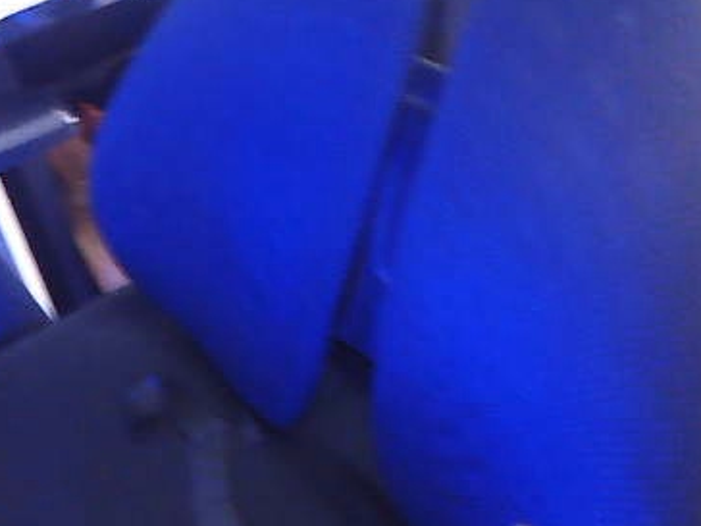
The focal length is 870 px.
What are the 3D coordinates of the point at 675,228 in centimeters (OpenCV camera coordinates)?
(10.6, -1.2, 29.0)

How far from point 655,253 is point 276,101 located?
21.8 cm

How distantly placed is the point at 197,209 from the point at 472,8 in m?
0.250

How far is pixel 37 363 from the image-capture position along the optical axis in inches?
25.45

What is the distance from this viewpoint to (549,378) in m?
0.360

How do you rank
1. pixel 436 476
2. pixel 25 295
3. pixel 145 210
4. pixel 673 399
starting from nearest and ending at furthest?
pixel 673 399
pixel 436 476
pixel 145 210
pixel 25 295

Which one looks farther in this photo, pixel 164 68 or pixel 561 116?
pixel 164 68

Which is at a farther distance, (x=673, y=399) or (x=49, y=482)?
(x=49, y=482)

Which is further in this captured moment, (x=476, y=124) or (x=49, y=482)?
(x=49, y=482)

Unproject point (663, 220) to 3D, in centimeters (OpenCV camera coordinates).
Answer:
(10.3, -1.4, 29.3)

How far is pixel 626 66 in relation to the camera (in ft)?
0.943

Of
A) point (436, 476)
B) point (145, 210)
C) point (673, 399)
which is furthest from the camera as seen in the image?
point (145, 210)

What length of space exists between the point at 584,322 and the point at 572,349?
1.4cm

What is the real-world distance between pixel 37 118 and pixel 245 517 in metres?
0.298

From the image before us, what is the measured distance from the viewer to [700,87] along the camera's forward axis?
10.65 inches

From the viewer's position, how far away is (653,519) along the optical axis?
32.4 cm

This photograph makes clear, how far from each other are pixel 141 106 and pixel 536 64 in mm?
279

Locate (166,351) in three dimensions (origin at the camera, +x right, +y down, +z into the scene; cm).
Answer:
(-13.6, 6.5, 65.1)

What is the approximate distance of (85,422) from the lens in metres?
0.612

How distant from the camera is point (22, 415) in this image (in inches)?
24.25

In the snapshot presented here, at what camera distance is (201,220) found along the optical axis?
53.1 cm

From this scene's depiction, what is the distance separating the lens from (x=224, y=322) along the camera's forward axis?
57.5cm

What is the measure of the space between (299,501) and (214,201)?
0.653 ft
